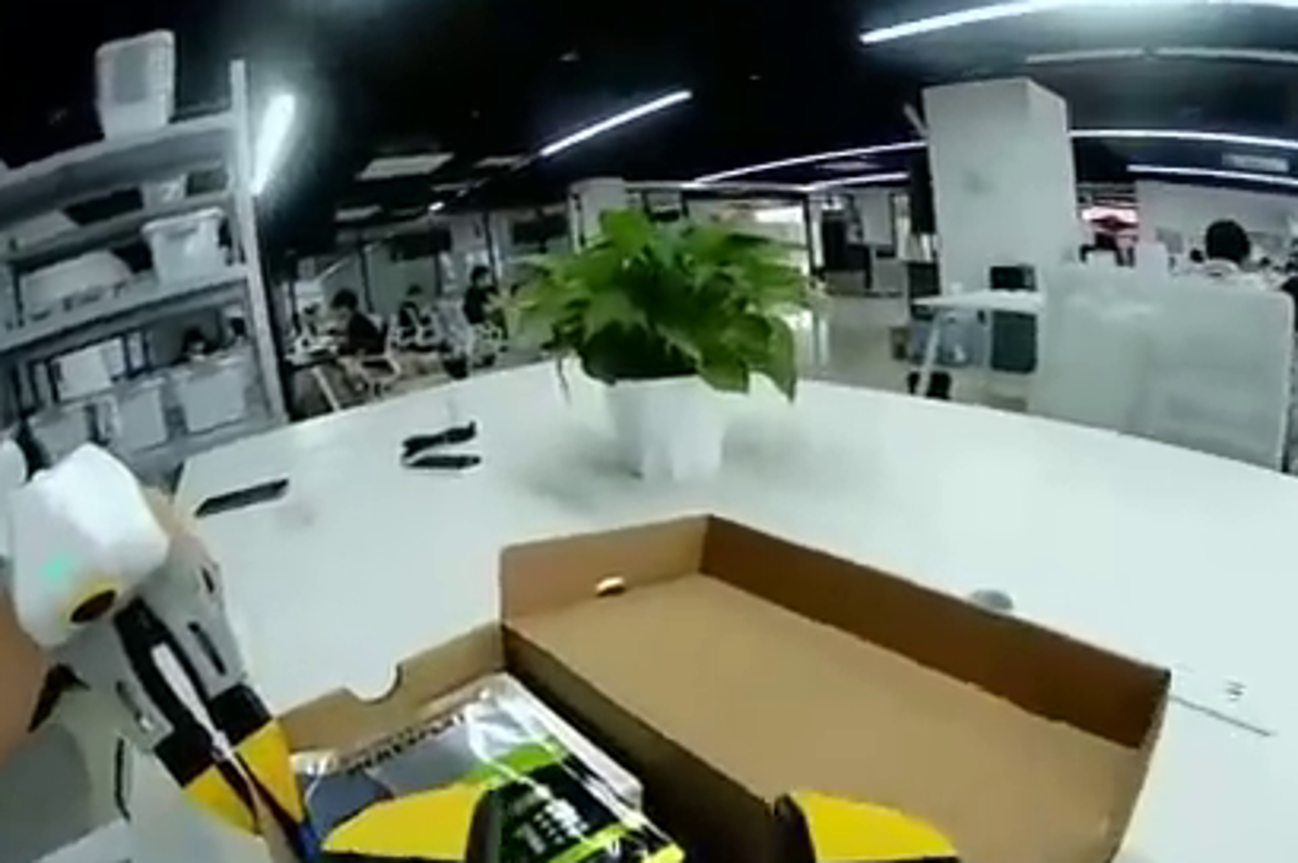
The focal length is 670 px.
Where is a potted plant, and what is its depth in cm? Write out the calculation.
Pixel: (671, 312)
Edge pixels: (603, 382), (785, 248)
Apparent size = sqrt((785 - 603)^2 + (382 - 248)^2) = 226 px
Physical size ≈ 26.6 cm
Depth = focal length * physical size / apparent size = 670 * 26.6 / 226 = 78.9 cm
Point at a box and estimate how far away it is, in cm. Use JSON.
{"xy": [747, 667], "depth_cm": 31.1}
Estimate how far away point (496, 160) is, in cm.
516.7
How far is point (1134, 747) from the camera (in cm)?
21.7
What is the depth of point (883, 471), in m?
0.766
